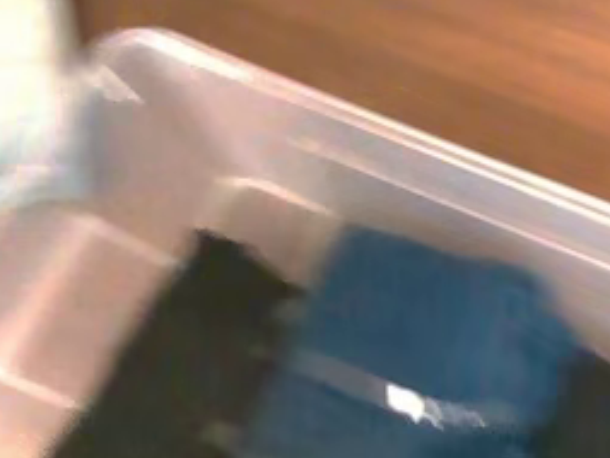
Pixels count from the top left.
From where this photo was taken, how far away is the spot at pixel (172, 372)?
16.5 inches or so.

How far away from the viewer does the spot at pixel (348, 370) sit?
Close to 14.3 inches.

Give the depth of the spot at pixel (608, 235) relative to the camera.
That's 12.3 inches.

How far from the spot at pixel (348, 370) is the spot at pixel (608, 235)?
They're about 5.3 inches apart.

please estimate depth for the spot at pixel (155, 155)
Looks like 18.3 inches.

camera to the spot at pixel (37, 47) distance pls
The depth is 23.2 inches.

